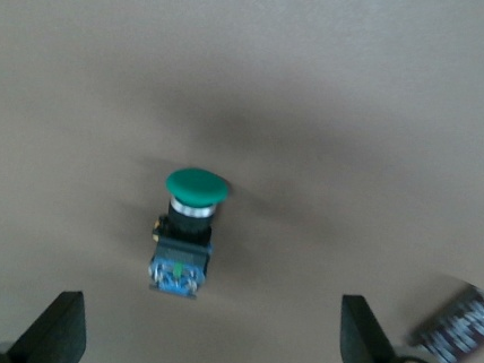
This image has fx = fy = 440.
Distance between end-effector fingertips and the button at (188, 231)? (Unit: m) A rough figure will do.
About 0.11 m
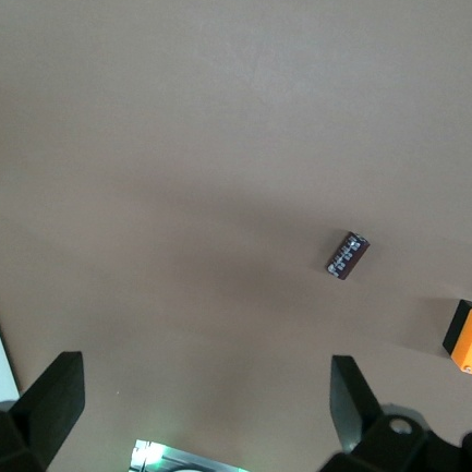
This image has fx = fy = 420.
Distance between end-effector fingertips and the small dark block? (Unit: m) A rough figure will do.
About 0.42 m
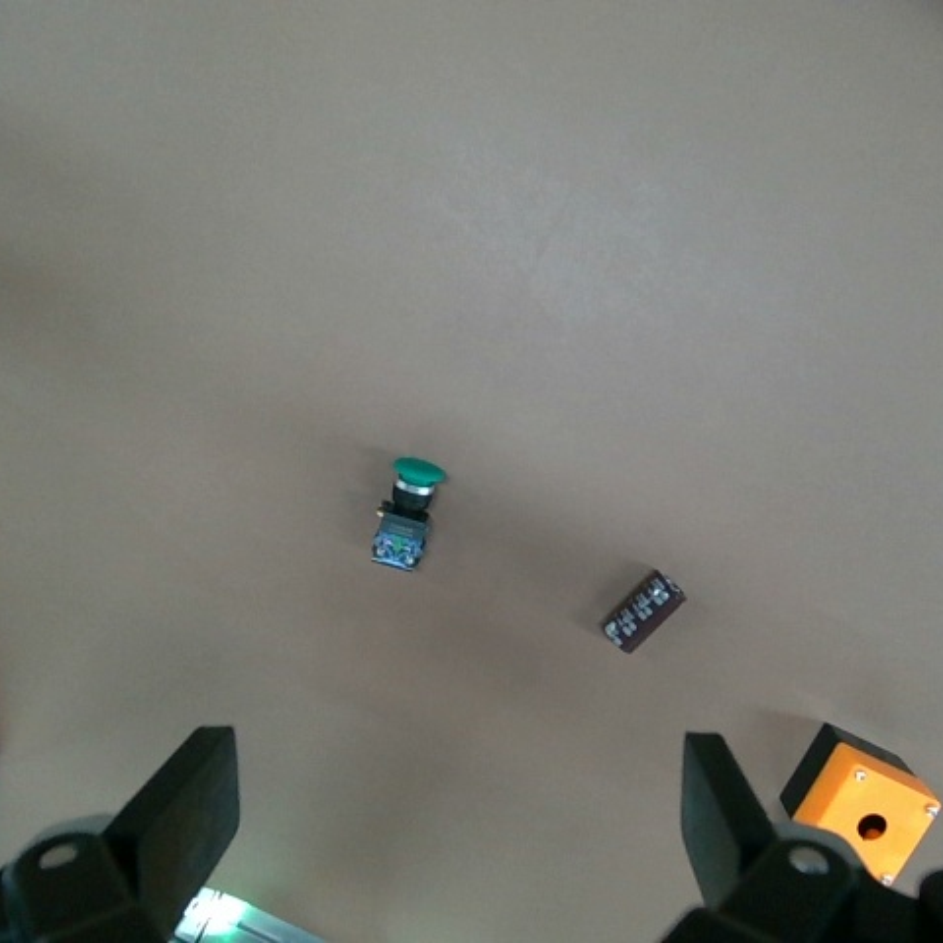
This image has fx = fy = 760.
Distance between end-effector fingertips and the button at (407, 515)? (Unit: m) A rough figure will do.
About 0.40 m
